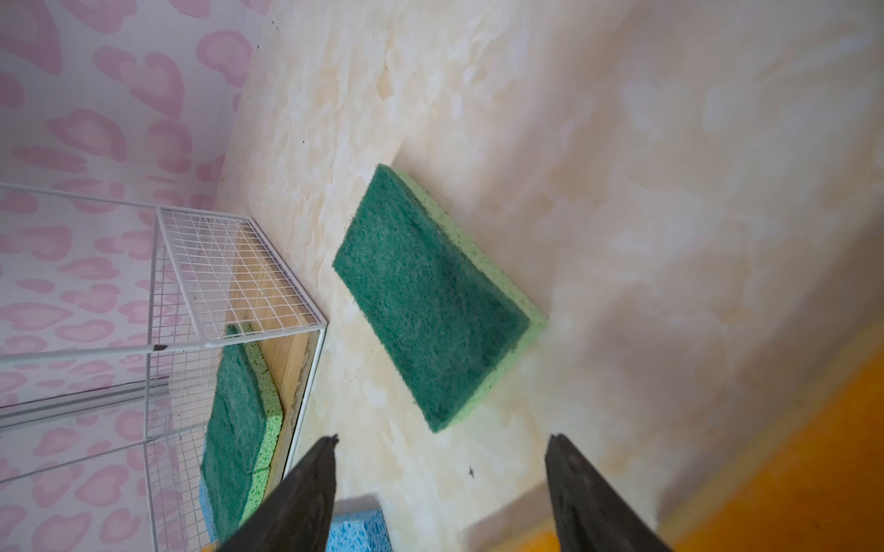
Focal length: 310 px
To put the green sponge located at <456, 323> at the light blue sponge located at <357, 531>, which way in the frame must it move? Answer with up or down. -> Down
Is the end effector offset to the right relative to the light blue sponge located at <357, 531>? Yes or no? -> Yes
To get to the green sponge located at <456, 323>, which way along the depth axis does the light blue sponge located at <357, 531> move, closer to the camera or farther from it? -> Closer
